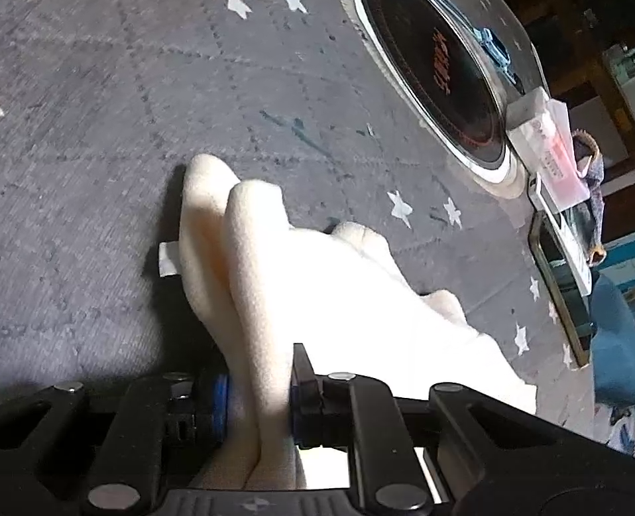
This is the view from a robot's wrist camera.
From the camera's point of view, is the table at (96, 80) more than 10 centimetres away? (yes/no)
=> yes
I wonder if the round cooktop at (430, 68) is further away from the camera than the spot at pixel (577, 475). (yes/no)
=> yes
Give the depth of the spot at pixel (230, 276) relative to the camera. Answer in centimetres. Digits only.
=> 13.9
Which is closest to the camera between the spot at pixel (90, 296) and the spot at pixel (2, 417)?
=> spot at pixel (2, 417)
